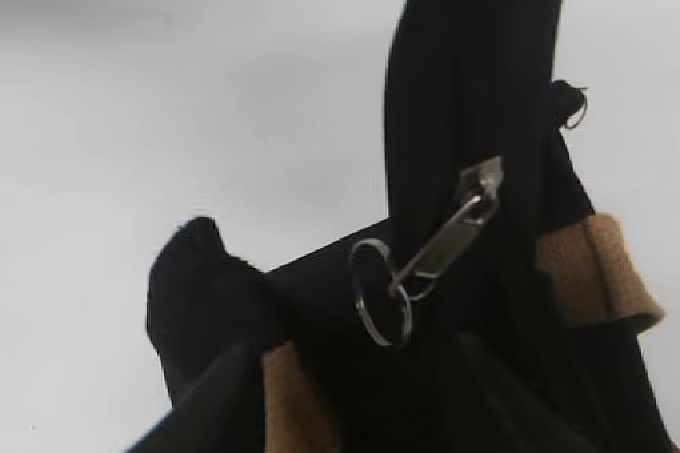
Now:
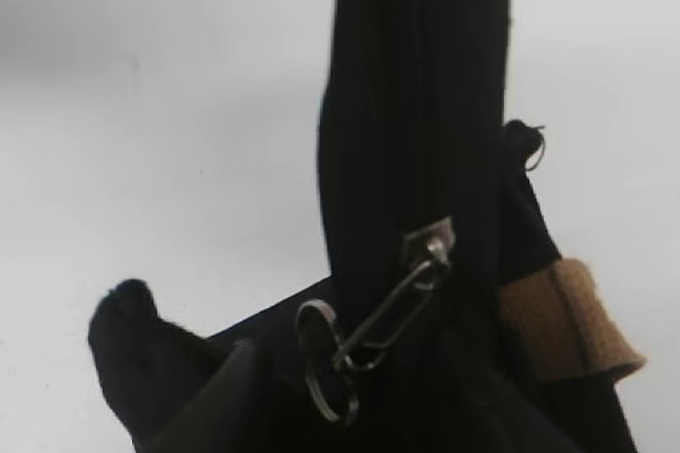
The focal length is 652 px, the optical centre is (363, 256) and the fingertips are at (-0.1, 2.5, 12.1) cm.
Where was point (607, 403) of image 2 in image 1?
[629, 352]
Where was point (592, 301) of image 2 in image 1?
[620, 253]
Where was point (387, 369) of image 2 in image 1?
[432, 302]
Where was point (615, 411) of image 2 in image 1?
[637, 361]
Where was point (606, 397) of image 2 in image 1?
[628, 347]
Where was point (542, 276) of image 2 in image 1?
[574, 229]
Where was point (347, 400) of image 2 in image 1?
[401, 325]
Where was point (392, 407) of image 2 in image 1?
[434, 337]
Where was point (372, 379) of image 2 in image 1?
[422, 308]
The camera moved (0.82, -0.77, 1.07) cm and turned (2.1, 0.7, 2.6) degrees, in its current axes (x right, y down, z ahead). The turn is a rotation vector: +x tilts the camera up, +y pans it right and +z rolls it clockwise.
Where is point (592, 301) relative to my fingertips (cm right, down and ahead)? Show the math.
Same point in image 1: (620, 253)
Lens distortion: small
Without the rotation = (620, 253) rotated by (-2.1, -0.7, -2.6) degrees = (611, 265)
Shift in y = 265 - 301 = -36 px
Pixels from centre = 265 - 256 = 9 px
Depth = (focal length × move down - pixels from centre × move ahead) / shift = (652 × (-0.77) - 9 × 1.07) / (-36) = (-502.04 - 9.63) / (-36) = -511.67 / (-36) = 14.2 cm
Right of the camera = (x - centre x) × depth / focal length = (592 - 363) × 14.2 / 652 = 5.0 cm
Down from the camera = (y - centre y) × depth / focal length = (301 - 256) × 14.2 / 652 = 1.0 cm
Offset = (right, down, depth) - fingertips = (5.0, 1.0, 14.2) - (-0.1, 2.5, 12.1) = (5.1, -1.5, 2.1) cm
Is that point where the fingertips would close? no
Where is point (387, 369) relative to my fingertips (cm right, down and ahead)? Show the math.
Same point in image 1: (432, 302)
Lens distortion: small
Without the rotation = (432, 302) rotated by (-2.1, -0.7, -2.6) degrees = (427, 323)
Shift in y = 323 - 369 = -46 px
Pixels from centre = 323 - 256 = 67 px
Depth = (focal length × move down - pixels from centre × move ahead) / shift = (652 × (-0.77) - 67 × 1.07) / (-46) = (-502.04 - 71.69) / (-46) = -573.73 / (-46) = 12.5 cm
Right of the camera = (x - centre x) × depth / focal length = (387 - 363) × 12.5 / 652 = 0.5 cm
Down from the camera = (y - centre y) × depth / focal length = (369 - 256) × 12.5 / 652 = 2.2 cm
Offset = (right, down, depth) - fingertips = (0.5, 2.2, 12.5) - (-0.1, 2.5, 12.1) = (0.6, -0.3, 0.4) cm
Is that point where the fingertips would close? yes
